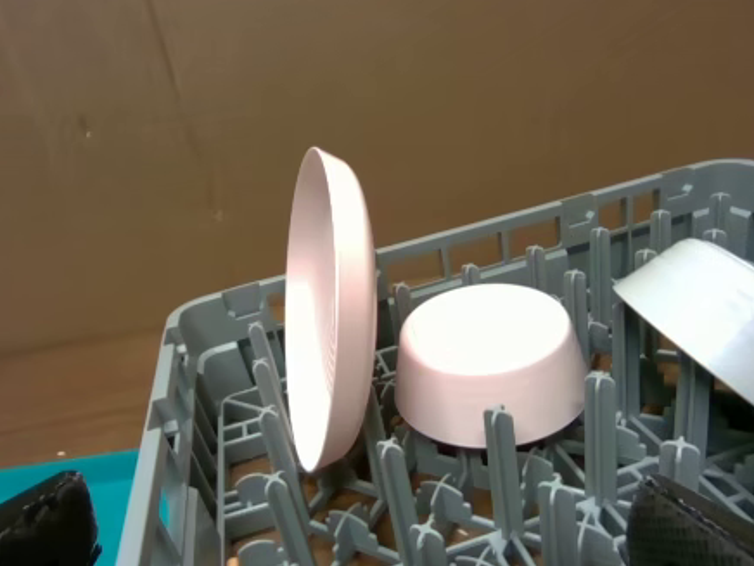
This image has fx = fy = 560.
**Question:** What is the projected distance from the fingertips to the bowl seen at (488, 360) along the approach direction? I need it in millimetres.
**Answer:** Around 184 mm

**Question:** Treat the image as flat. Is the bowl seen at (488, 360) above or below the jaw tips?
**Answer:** Above

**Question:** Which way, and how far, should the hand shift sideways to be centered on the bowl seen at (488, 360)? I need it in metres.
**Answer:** Right: 0.067 m

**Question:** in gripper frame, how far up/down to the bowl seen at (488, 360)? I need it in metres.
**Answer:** Down: 0.082 m

